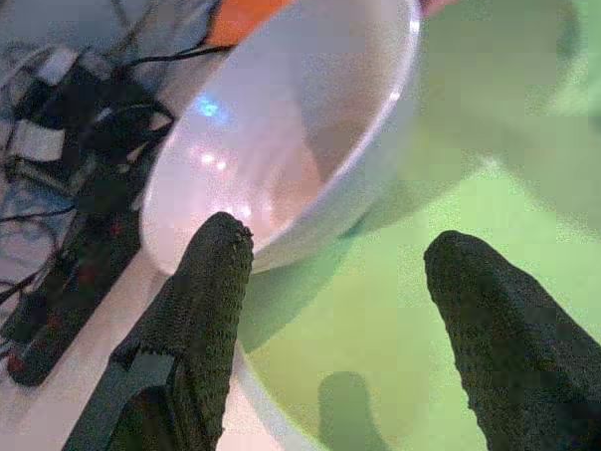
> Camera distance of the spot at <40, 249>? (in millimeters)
approx. 521 mm
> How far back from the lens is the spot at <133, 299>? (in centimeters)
approx. 33.9 cm
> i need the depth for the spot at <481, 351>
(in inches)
approx. 3.0 in
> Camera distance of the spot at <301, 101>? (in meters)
approx. 0.234 m
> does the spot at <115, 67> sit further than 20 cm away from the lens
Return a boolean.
true
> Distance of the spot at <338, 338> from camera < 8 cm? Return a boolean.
false
